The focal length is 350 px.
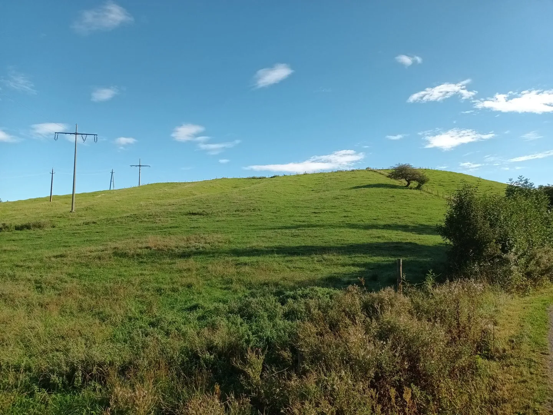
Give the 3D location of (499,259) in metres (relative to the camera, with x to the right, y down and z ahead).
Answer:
(9.38, 2.19, 14.55)

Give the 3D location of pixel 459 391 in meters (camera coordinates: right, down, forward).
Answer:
(3.37, 3.39, 6.35)

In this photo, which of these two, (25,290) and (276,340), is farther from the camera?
(25,290)

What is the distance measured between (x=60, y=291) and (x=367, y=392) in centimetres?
1375

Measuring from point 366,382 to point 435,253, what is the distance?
18609 millimetres

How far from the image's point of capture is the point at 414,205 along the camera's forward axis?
4244cm

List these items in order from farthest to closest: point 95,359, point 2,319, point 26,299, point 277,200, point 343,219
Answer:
point 277,200, point 343,219, point 26,299, point 2,319, point 95,359

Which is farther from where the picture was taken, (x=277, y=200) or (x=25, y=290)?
(x=277, y=200)

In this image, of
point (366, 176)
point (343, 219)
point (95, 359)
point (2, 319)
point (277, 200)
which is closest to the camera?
point (95, 359)

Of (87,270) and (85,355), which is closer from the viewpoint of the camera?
(85,355)

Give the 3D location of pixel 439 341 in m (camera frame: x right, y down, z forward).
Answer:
(3.09, 2.54, 6.55)

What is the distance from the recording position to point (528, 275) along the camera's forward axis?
15.1 m

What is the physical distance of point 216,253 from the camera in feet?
72.5

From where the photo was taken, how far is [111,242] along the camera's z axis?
2666 cm

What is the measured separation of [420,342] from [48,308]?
39.7ft

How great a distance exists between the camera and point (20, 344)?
9.28m

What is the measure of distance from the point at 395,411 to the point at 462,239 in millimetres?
12652

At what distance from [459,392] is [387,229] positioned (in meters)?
24.7

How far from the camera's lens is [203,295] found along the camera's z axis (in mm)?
13750

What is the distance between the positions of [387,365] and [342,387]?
1.23 meters

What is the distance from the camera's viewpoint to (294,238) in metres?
26.6

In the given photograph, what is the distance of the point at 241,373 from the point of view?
755 cm

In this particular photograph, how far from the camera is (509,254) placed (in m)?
14.3
